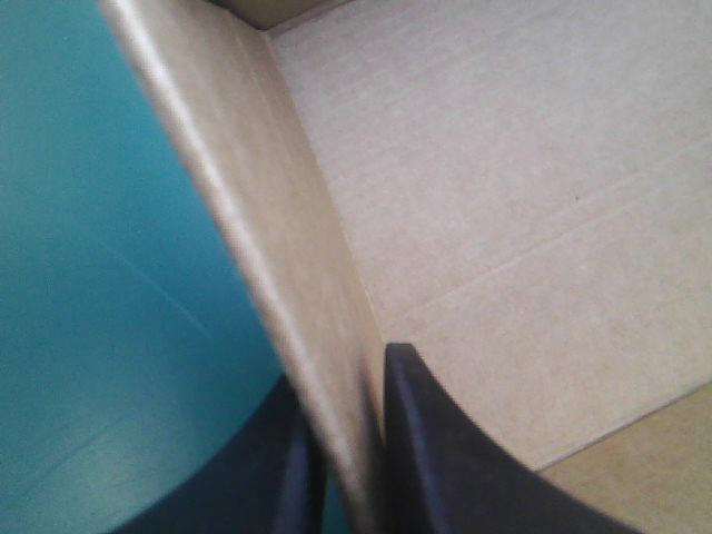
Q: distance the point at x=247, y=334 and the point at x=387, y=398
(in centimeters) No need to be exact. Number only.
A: 17
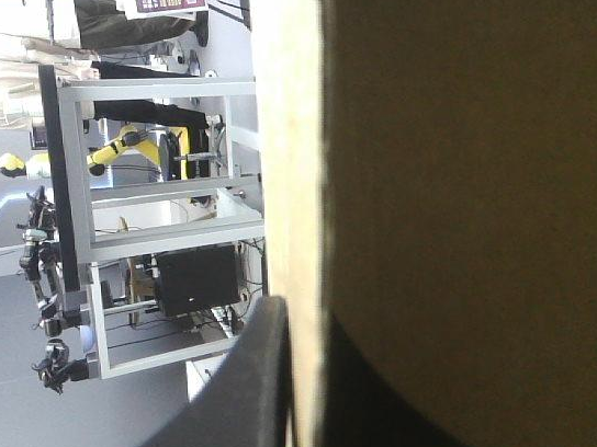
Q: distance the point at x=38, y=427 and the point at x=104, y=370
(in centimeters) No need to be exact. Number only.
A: 74
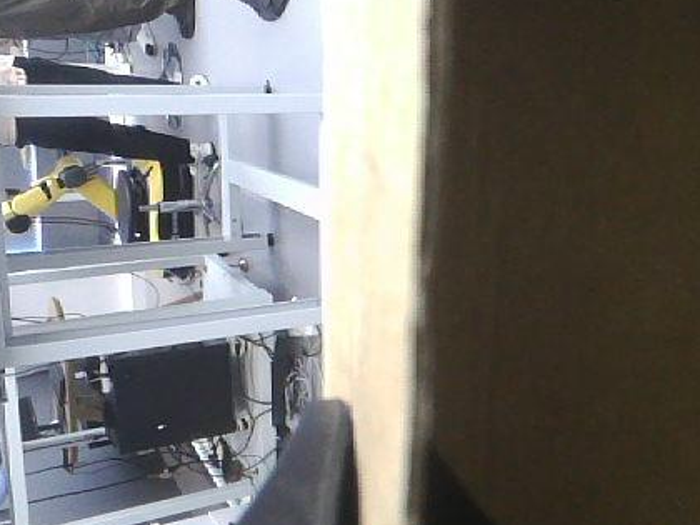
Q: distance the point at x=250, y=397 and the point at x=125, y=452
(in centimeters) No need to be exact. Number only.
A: 44
